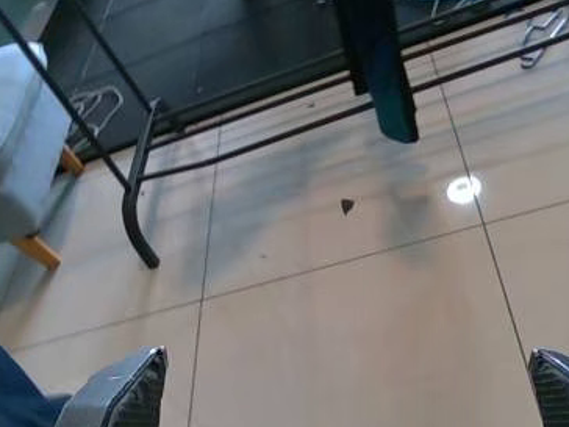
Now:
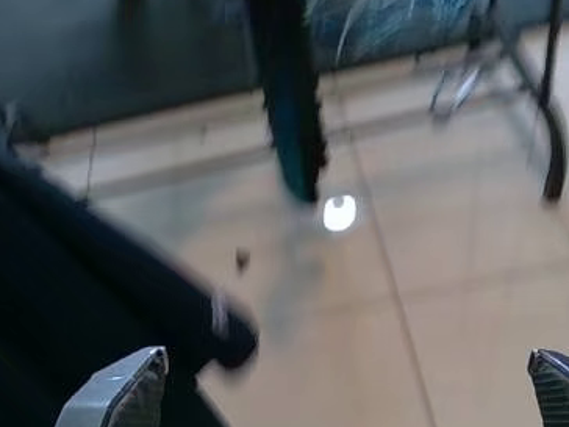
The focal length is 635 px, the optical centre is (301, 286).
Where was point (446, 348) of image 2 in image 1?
[529, 260]
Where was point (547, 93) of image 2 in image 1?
out of view
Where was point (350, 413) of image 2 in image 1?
[442, 319]
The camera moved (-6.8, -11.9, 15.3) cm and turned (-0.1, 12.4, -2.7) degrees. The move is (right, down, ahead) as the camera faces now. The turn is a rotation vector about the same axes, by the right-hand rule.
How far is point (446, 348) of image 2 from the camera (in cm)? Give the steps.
Same point in image 1: (529, 260)
Lens distortion: small
Corrected for the turn = (529, 260) rotated by (0.1, -12.4, 2.7) degrees = (384, 267)
Disparity in y = 267 − 348 = -81 px
Pixels from centre = 267 − 286 = -19 px
Depth = (focal length × move down − pixels from centre × move ahead) ÷ disparity = (635 × (-11.9) − (-19) × 15.3) ÷ (-81) = (-7556.5 − (-290.7)) ÷ (-81) = -7265.8 ÷ (-81) = 89.7 cm
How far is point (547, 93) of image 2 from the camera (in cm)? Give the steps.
Same point in image 1: out of view, so can't triangulate
Depth by eye ≈ 99.1 cm
